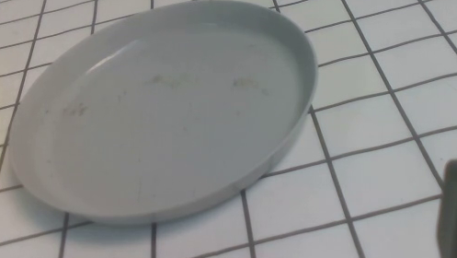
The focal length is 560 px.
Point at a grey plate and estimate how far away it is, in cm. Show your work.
Pixel: (169, 110)
Edges: (18, 177), (312, 51)
Size in the image = sqrt((312 - 18)**2 + (177 - 51)**2) = 320 px
Real size ~ 18.7 cm
Depth = focal length * real size / size in the image = 560 * 18.7 / 320 = 32.7 cm
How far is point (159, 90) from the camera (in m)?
0.370
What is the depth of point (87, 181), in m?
0.322
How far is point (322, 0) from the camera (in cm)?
42.0
